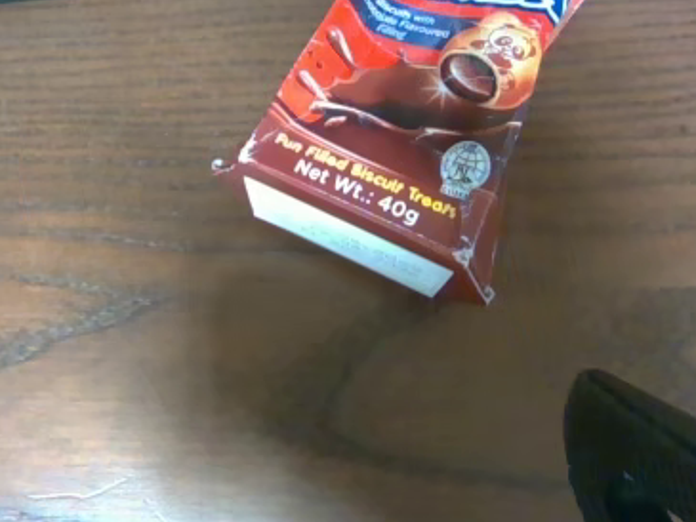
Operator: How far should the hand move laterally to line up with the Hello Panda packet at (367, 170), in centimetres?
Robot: 2.5 cm to the right.
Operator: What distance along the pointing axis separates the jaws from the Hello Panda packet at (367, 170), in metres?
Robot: 0.059 m.
